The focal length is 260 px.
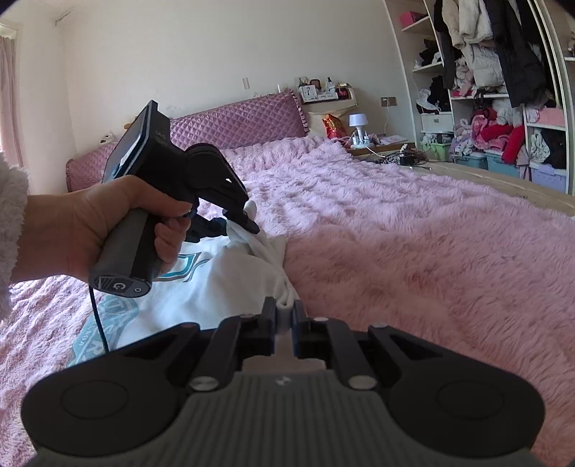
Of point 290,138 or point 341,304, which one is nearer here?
point 341,304

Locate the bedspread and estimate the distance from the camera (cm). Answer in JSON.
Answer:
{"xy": [413, 233], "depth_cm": 31.8}

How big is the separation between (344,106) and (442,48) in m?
1.096

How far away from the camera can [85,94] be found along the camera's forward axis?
5.717 ft

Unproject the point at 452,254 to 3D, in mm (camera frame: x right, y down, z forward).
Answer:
(180, 13, 246)

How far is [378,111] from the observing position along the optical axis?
219.5 centimetres

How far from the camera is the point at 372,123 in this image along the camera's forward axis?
2.230 m

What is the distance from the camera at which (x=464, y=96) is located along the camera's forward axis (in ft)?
5.056

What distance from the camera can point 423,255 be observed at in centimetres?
26.5

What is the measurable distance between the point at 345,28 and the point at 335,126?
1175mm

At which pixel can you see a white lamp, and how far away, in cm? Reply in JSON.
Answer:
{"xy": [358, 124], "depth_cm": 137.5}

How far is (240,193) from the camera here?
0.858 ft

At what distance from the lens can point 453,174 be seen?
2.711 feet

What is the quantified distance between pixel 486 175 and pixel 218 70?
6.971 feet

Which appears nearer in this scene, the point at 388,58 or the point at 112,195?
the point at 112,195

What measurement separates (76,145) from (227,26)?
178.3 centimetres

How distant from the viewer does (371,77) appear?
207.2 centimetres

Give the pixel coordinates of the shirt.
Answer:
(216,284)

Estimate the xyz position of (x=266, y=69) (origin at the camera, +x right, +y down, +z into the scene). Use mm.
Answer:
(-150, -1469, 1959)

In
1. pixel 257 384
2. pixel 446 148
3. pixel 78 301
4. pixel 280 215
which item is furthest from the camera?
pixel 446 148
